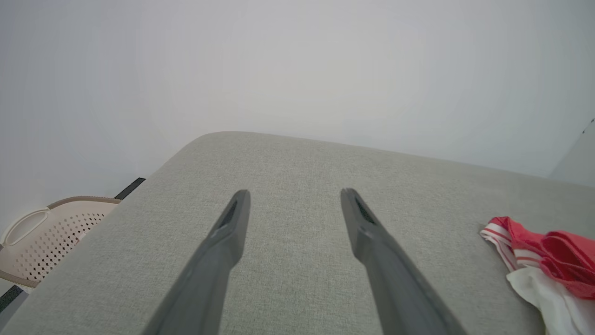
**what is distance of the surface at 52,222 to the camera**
Approx. 58.6 centimeters

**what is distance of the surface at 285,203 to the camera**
Approx. 31.1 centimeters

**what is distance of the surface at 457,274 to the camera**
Approx. 23.5 centimeters

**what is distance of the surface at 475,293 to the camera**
Approx. 22.0 centimeters

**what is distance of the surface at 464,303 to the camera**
Approx. 21.3 centimeters

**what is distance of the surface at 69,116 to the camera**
Approx. 69.7 centimeters

